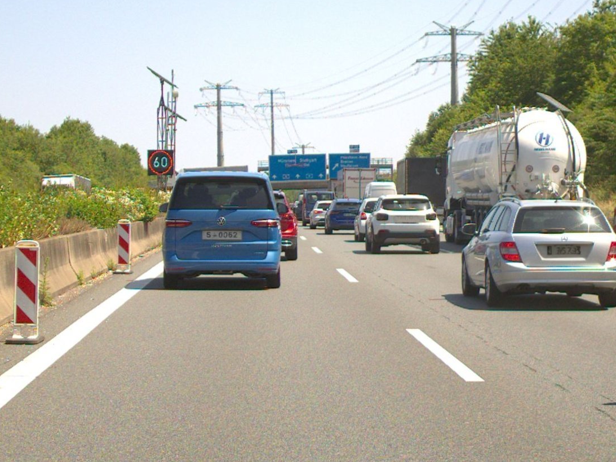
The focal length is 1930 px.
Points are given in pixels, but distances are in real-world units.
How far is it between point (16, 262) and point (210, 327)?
3174 millimetres

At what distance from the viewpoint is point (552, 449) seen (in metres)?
11.3

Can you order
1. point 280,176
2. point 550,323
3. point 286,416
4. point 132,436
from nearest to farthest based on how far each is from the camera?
point 132,436 → point 286,416 → point 550,323 → point 280,176

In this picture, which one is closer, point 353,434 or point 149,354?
point 353,434

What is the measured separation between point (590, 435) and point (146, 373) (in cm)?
512

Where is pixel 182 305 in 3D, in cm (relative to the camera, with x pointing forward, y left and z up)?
(2560, 166, -98)

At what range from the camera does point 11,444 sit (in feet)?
37.9

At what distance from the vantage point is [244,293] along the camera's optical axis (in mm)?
28585

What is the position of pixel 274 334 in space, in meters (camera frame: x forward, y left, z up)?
(20.51, 0.35, -1.09)

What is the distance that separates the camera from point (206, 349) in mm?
18601

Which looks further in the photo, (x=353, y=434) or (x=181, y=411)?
(x=181, y=411)

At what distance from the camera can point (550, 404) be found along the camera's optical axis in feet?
45.4

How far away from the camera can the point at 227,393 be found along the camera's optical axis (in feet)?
47.9

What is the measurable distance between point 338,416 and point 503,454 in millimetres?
2277

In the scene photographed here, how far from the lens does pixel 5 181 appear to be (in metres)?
27.4

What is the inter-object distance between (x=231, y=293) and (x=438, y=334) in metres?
8.51

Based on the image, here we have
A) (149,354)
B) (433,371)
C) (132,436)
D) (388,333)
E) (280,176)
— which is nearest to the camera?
(132,436)

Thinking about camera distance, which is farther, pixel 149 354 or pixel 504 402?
pixel 149 354

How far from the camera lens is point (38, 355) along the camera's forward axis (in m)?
17.8

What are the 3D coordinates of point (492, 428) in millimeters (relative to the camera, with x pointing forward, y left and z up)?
(12390, -1180, -1257)

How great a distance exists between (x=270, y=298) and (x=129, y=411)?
13.8 metres

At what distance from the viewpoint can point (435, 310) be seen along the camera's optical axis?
82.4ft

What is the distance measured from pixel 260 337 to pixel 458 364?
3.91 metres
